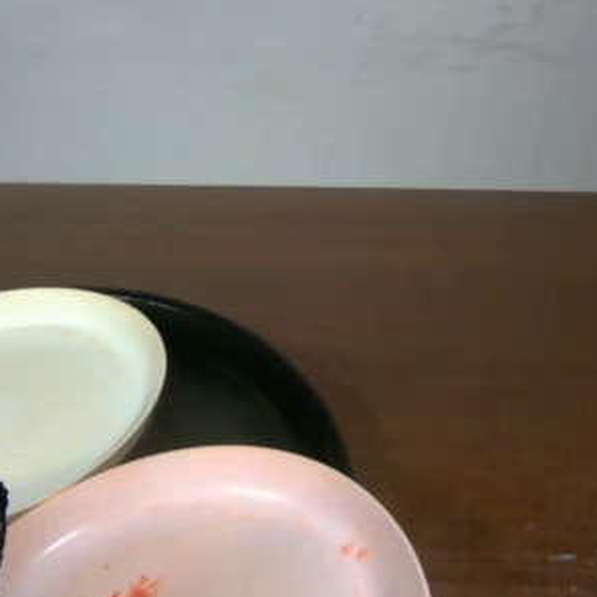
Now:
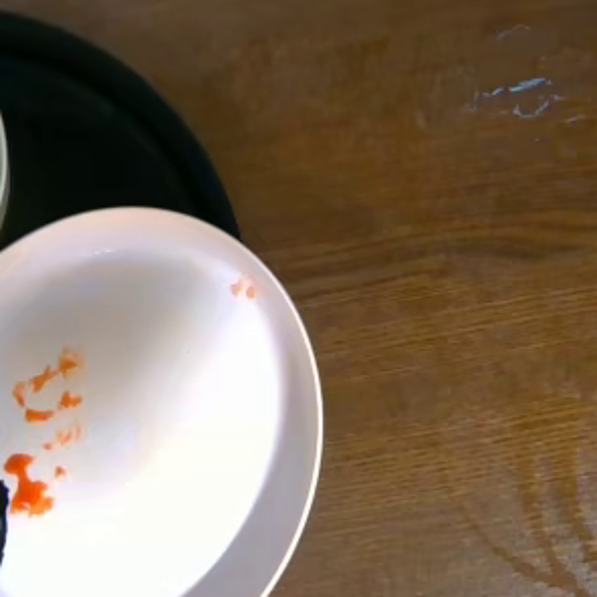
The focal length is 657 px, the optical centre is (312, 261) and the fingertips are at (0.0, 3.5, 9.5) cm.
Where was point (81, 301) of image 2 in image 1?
[178, 534]
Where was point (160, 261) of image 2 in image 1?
[270, 510]
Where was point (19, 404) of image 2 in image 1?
out of view
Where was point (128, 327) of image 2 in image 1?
[217, 569]
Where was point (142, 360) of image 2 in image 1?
out of view
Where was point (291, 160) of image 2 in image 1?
[416, 465]
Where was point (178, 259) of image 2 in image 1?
[291, 510]
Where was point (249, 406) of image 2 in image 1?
out of view
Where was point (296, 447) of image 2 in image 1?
out of view
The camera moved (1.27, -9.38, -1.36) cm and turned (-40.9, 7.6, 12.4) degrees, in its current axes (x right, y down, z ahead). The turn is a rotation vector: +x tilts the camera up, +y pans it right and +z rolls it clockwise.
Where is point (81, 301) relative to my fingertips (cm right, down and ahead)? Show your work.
In image 1: (178, 534)
Lens distortion: small
Without the rotation = (178, 534) rotated by (40.9, -7.6, -12.4) degrees = (99, 80)
Parallax in y = 80 - 301 = -221 px
Pixels from centre = 80 - 261 = -181 px
Depth = (focal length * move down - pixels from centre * move ahead) / parallax = (657 * (-9.38) - (-181) * (-1.36)) / (-221) = (-6162.66 - 246.16) / (-221) = -6408.82 / (-221) = 29.0 cm
Right of the camera = (x - centre x) * depth / focal length = (81 - 312) * 29.0 / 657 = -10.2 cm
Down from the camera = (y - centre y) * depth / focal length = (301 - 261) * 29.0 / 657 = 1.8 cm
From the fingertips = (right, down, depth) - fingertips = (-10.2, 1.8, 29.0) - (0.0, 3.5, 9.5) = (-10.2, -1.7, 19.5) cm
Between the fingers? no
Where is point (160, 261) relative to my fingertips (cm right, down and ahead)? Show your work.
In image 1: (270, 510)
Lens distortion: small
Without the rotation = (270, 510) rotated by (40.9, -7.6, -12.4) degrees = (181, 37)
Parallax in y = 37 - 261 = -224 px
Pixels from centre = 37 - 261 = -224 px
Depth = (focal length * move down - pixels from centre * move ahead) / parallax = (657 * (-9.38) - (-224) * (-1.36)) / (-224) = (-6162.66 - 304.64) / (-224) = -6467.3 / (-224) = 28.9 cm
Right of the camera = (x - centre x) * depth / focal length = (160 - 312) * 28.9 / 657 = -6.7 cm
Down from the camera = (y - centre y) * depth / focal length = (261 - 261) * 28.9 / 657 = 0.0 cm
From the fingertips = (right, down, depth) - fingertips = (-6.7, 0.0, 28.9) - (0.0, 3.5, 9.5) = (-6.7, -3.5, 19.4) cm
Between the fingers? no
